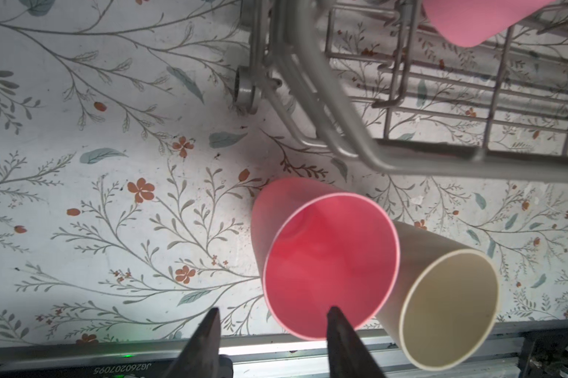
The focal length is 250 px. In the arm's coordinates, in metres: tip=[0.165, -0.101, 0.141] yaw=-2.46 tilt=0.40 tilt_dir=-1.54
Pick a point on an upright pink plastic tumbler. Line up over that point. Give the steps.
Upright pink plastic tumbler: at (331, 262)
Going straight down, the gripper lands at: (259, 280)
Gap right in the image ≈ 0.065 m
Gap up in the image ≈ -0.023 m (measured in the arm's xy plane; from this camera angle, the point appears above the landing spot)
Image right, in the arm's axes = (cos(yaw), sin(yaw)) = (cos(-2.46), sin(-2.46)) = (-0.777, -0.630)
Image up, in the arm's axes = (-sin(yaw), cos(yaw)) = (0.630, -0.777)
Move = gap right * image right + gap up * image up = 0.065 * (-0.777, -0.630) + (-0.023) * (0.630, -0.777) = (-0.065, -0.023) m
New position = tip + move = (0.165, -0.101) + (-0.065, -0.023) = (0.100, -0.124) m
Distance to move = sqrt((-0.065)^2 + (-0.023)^2) = 0.069 m
Lined up already (within 0.02 m)? 0.069 >= 0.02, so no
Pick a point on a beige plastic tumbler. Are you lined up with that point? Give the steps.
Beige plastic tumbler: at (451, 303)
Going straight down, the gripper lands at: (259, 280)
Gap right in the image ≈ 0.146 m
Gap up in the image ≈ -0.048 m
Image right, in the arm's axes = (cos(yaw), sin(yaw)) = (cos(-2.46), sin(-2.46)) = (-0.777, -0.630)
Image up, in the arm's axes = (-sin(yaw), cos(yaw)) = (0.630, -0.777)
Move = gap right * image right + gap up * image up = 0.146 * (-0.777, -0.630) + (-0.048) * (0.630, -0.777) = (-0.144, -0.055) m
New position = tip + move = (0.165, -0.101) + (-0.144, -0.055) = (0.021, -0.156) m
Distance to move = sqrt((-0.144)^2 + (-0.055)^2) = 0.154 m
Lined up (within 0.02 m)? 0.154 >= 0.02, so no
